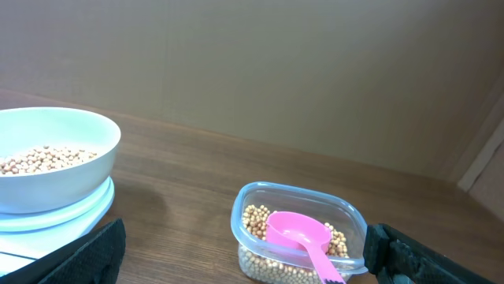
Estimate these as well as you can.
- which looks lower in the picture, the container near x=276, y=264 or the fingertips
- The container near x=276, y=264.
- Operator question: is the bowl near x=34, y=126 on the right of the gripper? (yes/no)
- No.
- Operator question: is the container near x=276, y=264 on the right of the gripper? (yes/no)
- Yes.
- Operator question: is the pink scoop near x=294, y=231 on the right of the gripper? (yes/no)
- Yes.
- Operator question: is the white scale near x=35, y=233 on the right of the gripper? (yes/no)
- No.
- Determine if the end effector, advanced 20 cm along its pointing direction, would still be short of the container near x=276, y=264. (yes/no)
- No.
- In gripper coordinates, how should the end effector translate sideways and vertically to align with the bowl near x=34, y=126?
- 29 cm to the left, 5 cm down.
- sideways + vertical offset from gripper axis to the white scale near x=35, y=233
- 22 cm to the left, 12 cm down.
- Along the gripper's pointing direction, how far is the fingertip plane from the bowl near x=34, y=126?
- Approximately 25 cm.
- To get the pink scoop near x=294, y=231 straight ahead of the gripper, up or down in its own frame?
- Down.
